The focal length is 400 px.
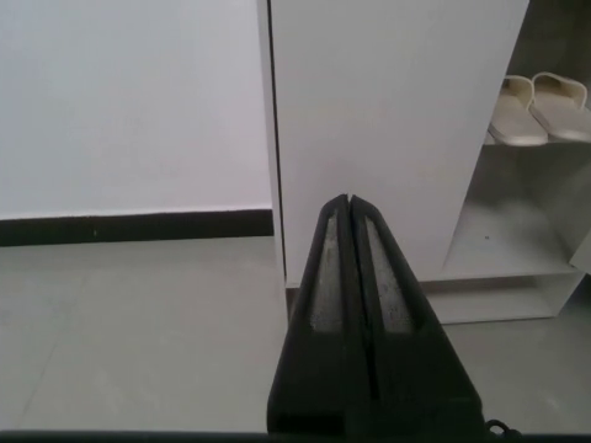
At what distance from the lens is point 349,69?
0.394 metres

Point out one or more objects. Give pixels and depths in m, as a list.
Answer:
- floor (96, 332): 0.739 m

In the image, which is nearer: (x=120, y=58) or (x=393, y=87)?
(x=393, y=87)

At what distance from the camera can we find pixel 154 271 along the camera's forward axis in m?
0.835

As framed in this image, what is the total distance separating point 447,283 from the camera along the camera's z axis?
2.411 feet

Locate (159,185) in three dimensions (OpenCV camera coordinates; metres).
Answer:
(-0.267, -0.072, 0.815)

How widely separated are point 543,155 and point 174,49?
67.0 centimetres

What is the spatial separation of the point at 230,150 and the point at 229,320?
315 millimetres

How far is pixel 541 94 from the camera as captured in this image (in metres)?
0.592

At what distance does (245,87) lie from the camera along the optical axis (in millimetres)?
692

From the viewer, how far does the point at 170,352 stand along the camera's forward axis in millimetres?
705

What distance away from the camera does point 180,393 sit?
652 millimetres

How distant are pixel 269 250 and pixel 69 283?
0.397 metres

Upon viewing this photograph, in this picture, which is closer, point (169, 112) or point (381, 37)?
point (381, 37)

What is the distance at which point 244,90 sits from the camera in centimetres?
69.4

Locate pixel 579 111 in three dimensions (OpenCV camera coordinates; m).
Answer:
(0.412, -0.160, 0.566)

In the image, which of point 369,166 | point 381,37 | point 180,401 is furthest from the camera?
point 180,401

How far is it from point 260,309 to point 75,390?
0.322 m
